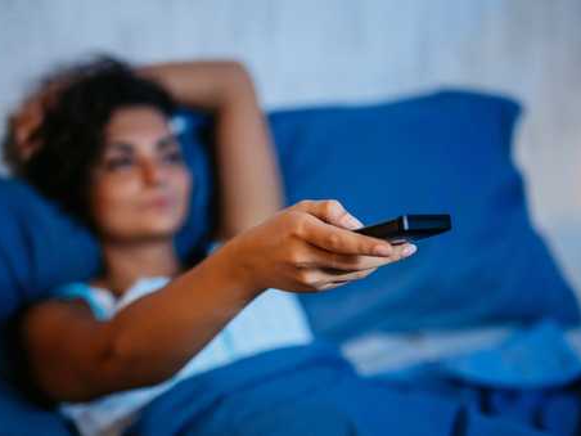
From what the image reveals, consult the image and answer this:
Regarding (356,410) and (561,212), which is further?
(561,212)

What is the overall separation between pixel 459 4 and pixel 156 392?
3.87 ft

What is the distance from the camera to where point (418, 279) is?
1.26 metres

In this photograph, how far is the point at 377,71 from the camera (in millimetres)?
1540

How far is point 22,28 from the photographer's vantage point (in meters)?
1.16

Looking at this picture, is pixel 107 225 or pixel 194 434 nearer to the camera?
pixel 194 434

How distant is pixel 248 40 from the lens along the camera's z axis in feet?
4.56

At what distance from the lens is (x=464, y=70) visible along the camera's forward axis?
1654 millimetres

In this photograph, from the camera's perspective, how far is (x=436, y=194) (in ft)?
4.22

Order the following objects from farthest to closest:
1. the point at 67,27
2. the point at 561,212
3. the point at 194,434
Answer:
1. the point at 561,212
2. the point at 67,27
3. the point at 194,434

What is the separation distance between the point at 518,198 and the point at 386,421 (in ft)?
2.54

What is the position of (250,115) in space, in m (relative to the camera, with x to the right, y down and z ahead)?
(-0.07, -0.19, 1.23)

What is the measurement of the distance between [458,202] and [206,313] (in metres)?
0.78

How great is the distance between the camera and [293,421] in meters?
0.76

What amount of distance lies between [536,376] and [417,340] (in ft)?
0.90

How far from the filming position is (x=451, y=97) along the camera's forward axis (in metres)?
1.46

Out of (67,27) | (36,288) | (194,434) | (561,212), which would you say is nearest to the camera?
(194,434)

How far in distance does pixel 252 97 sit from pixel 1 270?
0.55 metres

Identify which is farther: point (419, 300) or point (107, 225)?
point (419, 300)

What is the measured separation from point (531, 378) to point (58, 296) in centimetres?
74

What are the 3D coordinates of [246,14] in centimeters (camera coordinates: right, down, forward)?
(-9, -42, 137)

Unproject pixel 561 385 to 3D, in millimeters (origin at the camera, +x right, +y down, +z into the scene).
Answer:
(426, 263, 1056)

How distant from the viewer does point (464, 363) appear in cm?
110
